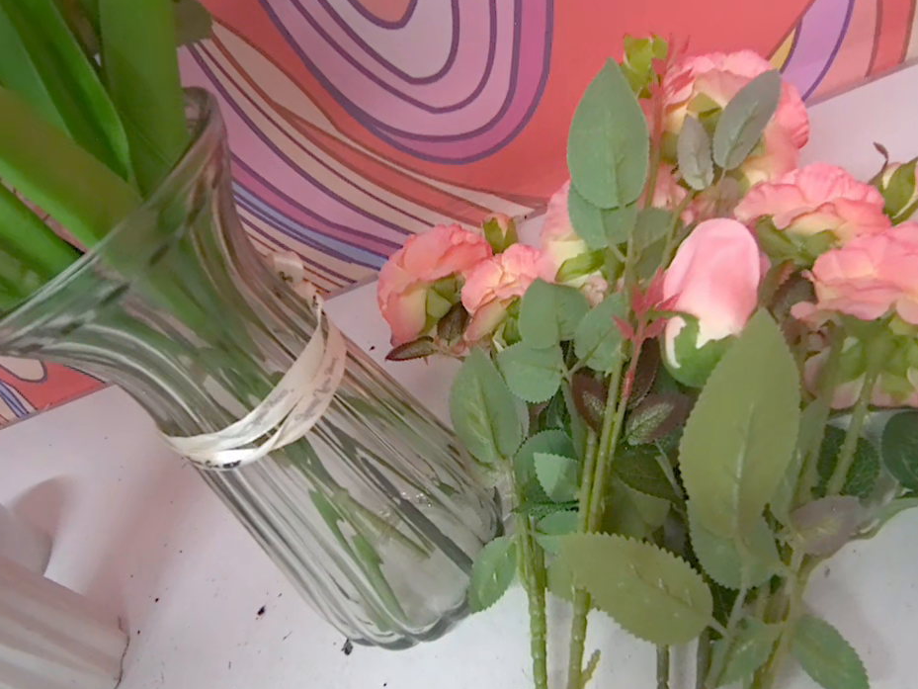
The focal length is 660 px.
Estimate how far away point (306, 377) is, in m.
0.227
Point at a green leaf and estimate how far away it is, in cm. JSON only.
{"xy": [611, 122], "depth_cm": 27.6}
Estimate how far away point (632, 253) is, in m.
0.292
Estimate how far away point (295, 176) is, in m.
0.503
